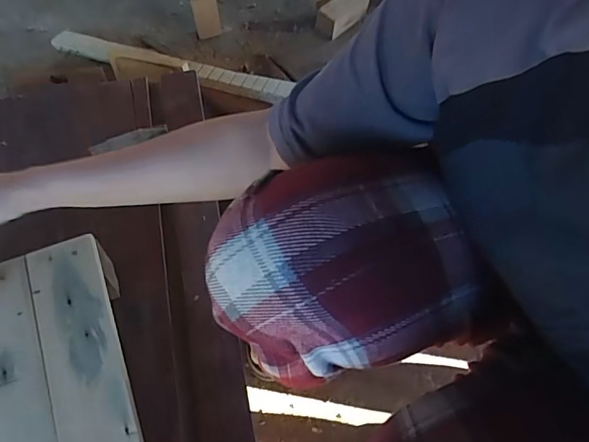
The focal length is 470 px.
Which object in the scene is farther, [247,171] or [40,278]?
[40,278]

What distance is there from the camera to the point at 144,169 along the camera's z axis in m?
0.435

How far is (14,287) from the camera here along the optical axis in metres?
0.466

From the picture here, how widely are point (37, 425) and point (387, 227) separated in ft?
1.164

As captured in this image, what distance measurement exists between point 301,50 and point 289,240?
82.2cm

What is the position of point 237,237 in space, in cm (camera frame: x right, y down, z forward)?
(-3.4, 1.0, 27.5)

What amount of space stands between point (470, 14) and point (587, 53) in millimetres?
57

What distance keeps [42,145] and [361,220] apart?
582mm

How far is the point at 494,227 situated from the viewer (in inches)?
12.39

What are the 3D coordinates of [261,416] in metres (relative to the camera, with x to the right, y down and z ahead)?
(-0.046, 0.273, 0.666)

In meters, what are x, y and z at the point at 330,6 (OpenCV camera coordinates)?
(0.076, -0.452, 0.987)

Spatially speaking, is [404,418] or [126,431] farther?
[126,431]

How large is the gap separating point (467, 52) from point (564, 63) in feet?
0.149

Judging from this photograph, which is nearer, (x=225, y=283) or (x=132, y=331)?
(x=225, y=283)

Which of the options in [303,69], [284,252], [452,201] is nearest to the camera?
[284,252]

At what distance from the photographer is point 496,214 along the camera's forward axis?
1.018ft

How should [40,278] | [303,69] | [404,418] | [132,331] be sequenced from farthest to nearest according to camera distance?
[303,69]
[132,331]
[40,278]
[404,418]

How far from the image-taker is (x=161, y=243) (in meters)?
0.556

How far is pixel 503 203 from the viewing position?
304mm

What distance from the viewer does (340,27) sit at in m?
1.008

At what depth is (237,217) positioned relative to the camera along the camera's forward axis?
11.46 inches

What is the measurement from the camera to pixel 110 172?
43.2 centimetres

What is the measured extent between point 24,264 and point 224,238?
306 millimetres
